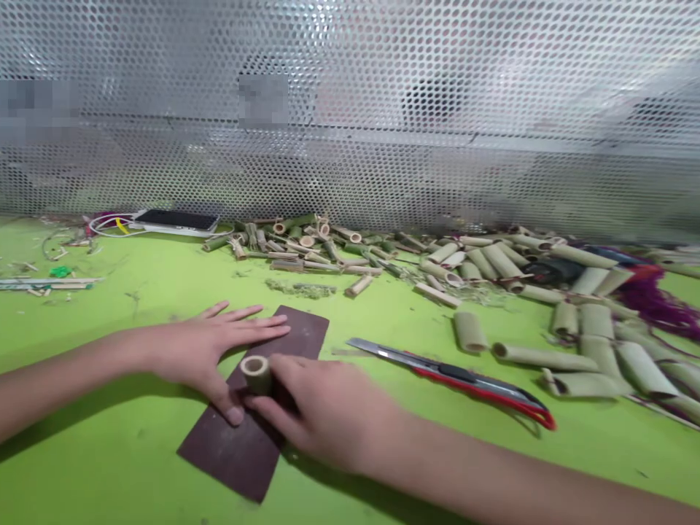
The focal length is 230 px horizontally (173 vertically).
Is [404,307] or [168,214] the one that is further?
[168,214]

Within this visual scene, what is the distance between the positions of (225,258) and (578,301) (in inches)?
22.67

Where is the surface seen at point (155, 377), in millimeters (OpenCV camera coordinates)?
(-164, 136, 160)

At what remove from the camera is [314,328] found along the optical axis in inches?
12.43

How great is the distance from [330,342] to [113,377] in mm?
231

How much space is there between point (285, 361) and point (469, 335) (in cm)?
25.2

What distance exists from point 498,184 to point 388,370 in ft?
2.132

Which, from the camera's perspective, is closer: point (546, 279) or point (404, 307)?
point (404, 307)

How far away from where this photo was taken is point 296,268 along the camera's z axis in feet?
1.349

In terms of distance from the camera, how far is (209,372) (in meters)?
0.189

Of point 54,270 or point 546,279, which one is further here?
point 546,279

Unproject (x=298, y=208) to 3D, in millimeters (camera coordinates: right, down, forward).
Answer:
(-122, -174, 554)

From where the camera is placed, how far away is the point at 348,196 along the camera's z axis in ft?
2.028

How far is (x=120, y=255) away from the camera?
31.2 cm

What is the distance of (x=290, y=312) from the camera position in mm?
328

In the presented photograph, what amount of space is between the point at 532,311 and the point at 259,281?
42.8 centimetres

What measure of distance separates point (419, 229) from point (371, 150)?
0.985 feet

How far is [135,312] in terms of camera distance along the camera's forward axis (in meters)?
0.235

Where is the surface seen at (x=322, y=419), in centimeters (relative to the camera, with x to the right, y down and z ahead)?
(-2.1, 15.2, 17.6)

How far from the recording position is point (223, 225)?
0.496 metres

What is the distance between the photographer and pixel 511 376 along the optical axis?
34.9cm
